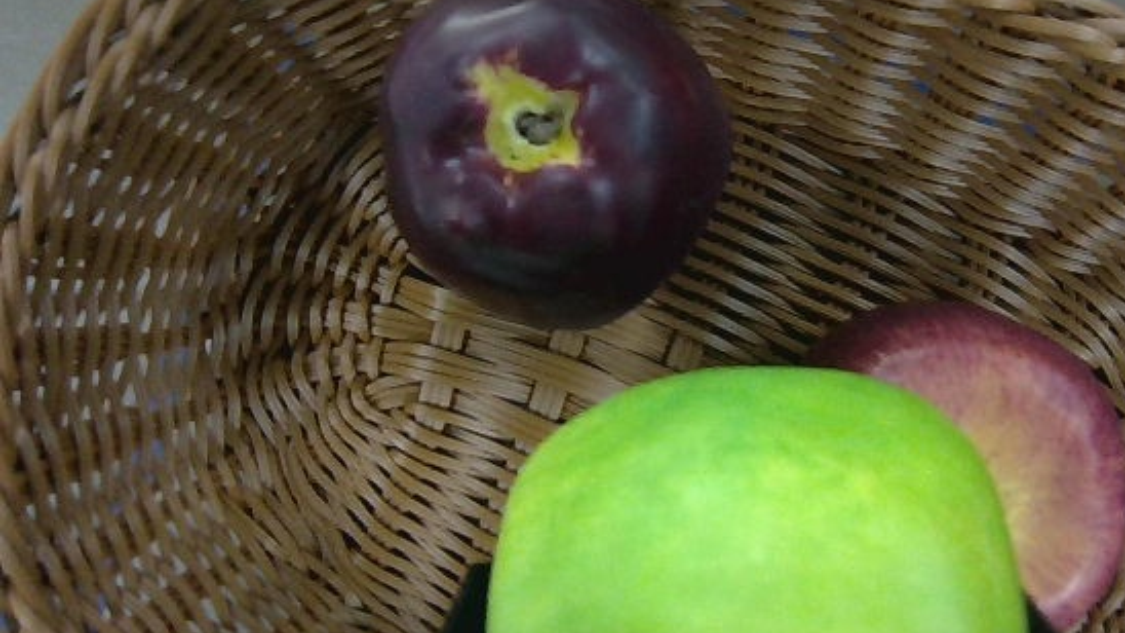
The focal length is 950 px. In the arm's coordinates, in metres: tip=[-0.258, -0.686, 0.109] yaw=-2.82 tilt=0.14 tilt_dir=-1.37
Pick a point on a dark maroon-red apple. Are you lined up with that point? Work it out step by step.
Dark maroon-red apple: at (555, 124)
Going straight down, the gripper lands at: (731, 601)
Offset right in the image ≈ -0.029 m
Offset up in the image ≈ 0.083 m
Image right, in the arm's axes = (cos(yaw), sin(yaw)) = (cos(-2.82), sin(-2.82)) = (-0.949, -0.316)
Image up, in the arm's axes = (-sin(yaw), cos(yaw)) = (0.316, -0.949)
Move = offset right × image right + offset up × image up = -0.029 × (-0.949, -0.316) + 0.083 × (0.316, -0.949) = (0.054, -0.070) m
New position = tip + move = (-0.258, -0.686) + (0.054, -0.070) = (-0.204, -0.756) m
Distance to move = √(0.054² + (-0.070)²) = 0.088 m
Lined up (within 0.02 m)? 0.088 ≥ 0.02, so no
